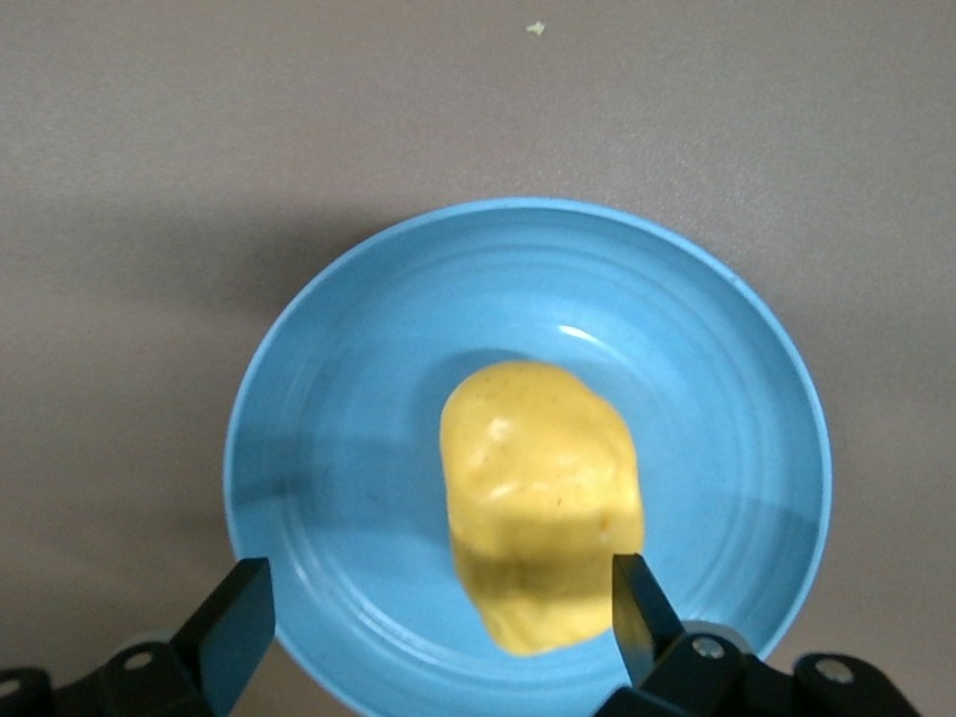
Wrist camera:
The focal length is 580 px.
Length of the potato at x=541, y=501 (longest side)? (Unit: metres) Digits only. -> 0.084
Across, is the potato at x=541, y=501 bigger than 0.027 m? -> yes
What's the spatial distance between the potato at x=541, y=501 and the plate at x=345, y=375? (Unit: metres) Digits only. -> 0.080
